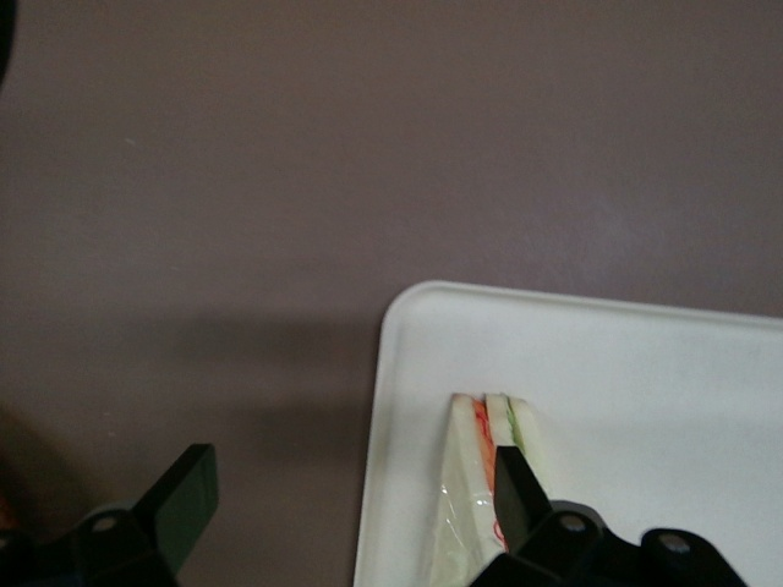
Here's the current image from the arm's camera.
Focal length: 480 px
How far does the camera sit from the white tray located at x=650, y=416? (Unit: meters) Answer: 0.295 meters
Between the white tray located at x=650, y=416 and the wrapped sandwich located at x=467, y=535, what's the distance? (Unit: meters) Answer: 0.141 meters
